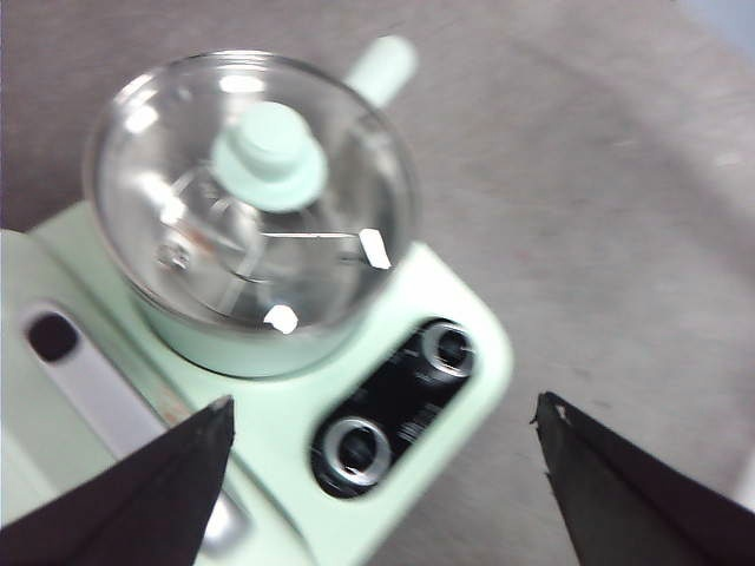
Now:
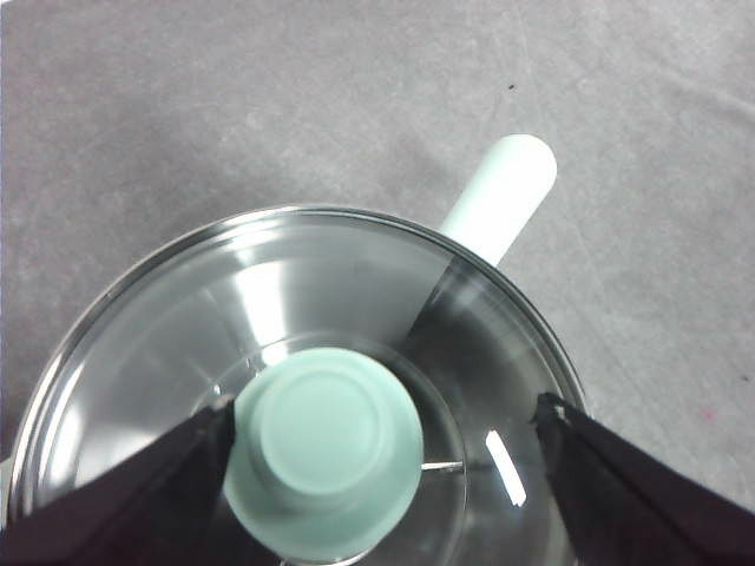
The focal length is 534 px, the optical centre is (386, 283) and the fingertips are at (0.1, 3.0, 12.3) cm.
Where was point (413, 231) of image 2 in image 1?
[320, 78]
